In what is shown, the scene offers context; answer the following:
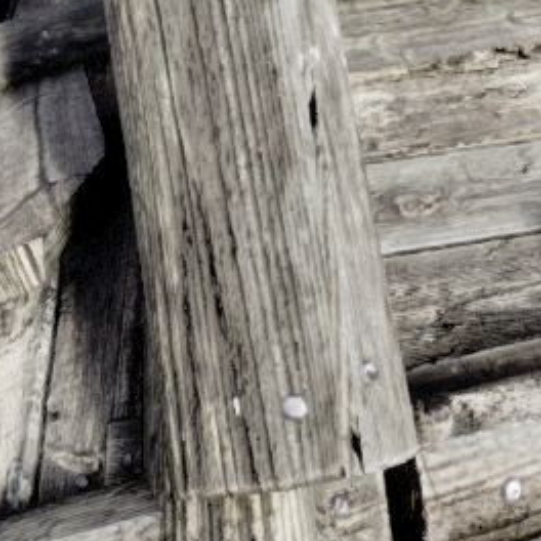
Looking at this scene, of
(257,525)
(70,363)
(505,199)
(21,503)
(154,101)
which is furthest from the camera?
(505,199)

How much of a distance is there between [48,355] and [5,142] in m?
0.84

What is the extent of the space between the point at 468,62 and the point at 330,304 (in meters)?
1.65

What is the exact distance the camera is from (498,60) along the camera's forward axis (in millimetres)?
2363

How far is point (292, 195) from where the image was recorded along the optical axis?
1060 millimetres

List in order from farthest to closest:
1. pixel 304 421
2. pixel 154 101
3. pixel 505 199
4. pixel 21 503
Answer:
pixel 505 199 > pixel 21 503 > pixel 154 101 > pixel 304 421

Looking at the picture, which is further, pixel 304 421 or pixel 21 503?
pixel 21 503

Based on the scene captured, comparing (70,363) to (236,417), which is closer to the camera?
(236,417)

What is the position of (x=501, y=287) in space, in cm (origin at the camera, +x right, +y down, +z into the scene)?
(61, 5, 165)

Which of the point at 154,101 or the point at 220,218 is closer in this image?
the point at 220,218

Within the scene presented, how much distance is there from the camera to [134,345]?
1.70m

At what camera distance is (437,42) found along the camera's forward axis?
242cm

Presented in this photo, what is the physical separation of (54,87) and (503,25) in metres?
1.69

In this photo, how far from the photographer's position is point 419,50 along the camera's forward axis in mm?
2401

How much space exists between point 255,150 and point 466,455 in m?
0.63

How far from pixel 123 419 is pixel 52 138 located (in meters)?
1.04

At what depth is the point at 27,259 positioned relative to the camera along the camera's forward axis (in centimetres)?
165

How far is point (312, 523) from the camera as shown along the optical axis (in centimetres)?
106

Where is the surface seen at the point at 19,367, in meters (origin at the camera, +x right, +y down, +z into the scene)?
(-0.63, 0.26, 1.77)

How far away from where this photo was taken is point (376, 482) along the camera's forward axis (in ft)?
3.68

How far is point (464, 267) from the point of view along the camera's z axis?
172 centimetres

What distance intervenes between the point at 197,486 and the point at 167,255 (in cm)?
37

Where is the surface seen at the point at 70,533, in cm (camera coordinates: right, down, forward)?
(-36, 48, 122)
